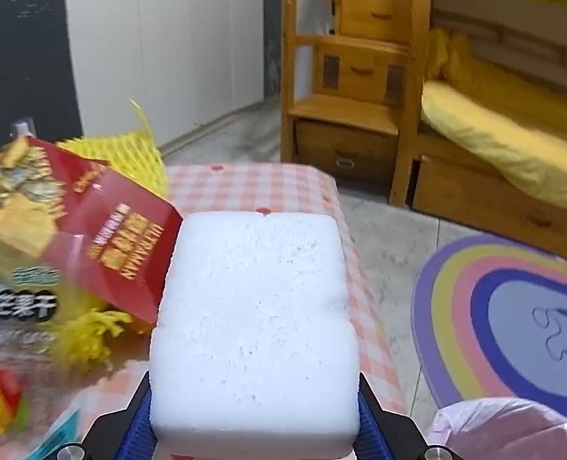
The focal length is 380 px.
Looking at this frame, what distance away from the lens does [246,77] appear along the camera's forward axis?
2.22m

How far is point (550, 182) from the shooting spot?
3.321ft

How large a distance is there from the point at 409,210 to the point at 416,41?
1.934 feet

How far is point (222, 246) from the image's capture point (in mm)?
138

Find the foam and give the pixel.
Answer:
(256,331)

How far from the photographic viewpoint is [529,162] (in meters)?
1.02

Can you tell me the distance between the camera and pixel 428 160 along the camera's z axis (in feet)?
3.94

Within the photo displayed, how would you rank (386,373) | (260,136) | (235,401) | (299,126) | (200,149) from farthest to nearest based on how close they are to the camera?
1. (260,136)
2. (200,149)
3. (299,126)
4. (386,373)
5. (235,401)

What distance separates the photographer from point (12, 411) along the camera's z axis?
5.58 inches

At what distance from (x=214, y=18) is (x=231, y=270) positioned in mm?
2011

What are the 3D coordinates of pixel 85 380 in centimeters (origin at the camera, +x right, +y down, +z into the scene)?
(-11.5, 8.5, 18.6)

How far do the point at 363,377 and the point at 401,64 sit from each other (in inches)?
61.13

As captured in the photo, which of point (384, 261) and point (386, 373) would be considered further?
point (384, 261)

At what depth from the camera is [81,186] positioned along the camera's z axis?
0.717 feet

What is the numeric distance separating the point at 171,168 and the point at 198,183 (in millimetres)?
68

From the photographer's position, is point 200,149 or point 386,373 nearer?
point 386,373

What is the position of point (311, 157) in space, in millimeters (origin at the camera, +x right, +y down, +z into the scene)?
(113, -292, 1505)

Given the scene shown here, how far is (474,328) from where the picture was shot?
2.673 ft
